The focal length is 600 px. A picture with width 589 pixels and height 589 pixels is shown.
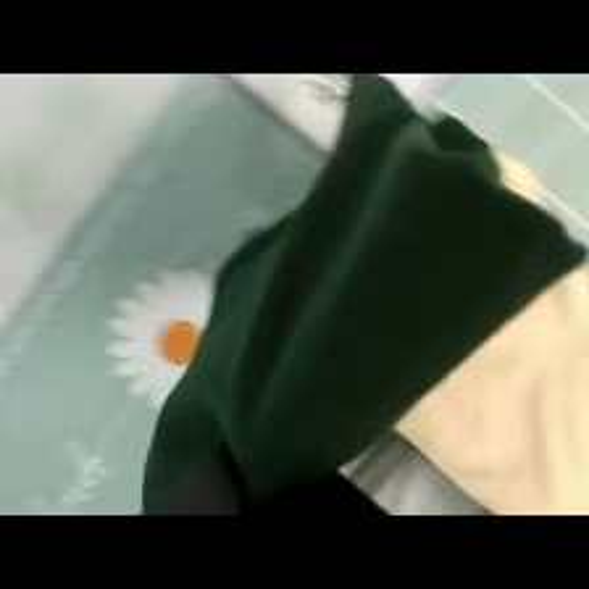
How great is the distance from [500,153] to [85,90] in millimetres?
334

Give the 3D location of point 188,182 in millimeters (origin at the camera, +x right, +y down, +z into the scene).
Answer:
(-56, -119, 496)

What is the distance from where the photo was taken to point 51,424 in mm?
547

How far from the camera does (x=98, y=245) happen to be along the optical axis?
513 millimetres

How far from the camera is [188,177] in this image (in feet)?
1.63

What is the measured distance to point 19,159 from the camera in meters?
0.51

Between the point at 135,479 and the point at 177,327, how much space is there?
14.8cm

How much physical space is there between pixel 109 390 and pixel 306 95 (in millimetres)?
300

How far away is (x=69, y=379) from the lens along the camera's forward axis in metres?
0.54

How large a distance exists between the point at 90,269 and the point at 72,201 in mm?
59

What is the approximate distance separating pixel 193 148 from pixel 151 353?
6.99 inches

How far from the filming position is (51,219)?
0.52 metres

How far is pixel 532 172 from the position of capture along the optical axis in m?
0.47

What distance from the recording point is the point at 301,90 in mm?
473

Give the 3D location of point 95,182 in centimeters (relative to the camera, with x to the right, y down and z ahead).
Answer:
(-13.4, -12.2, 50.6)

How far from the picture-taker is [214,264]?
1.659 feet

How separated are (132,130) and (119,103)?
23 mm

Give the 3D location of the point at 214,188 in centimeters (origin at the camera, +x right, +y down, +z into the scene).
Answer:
(-3.4, -11.4, 49.5)
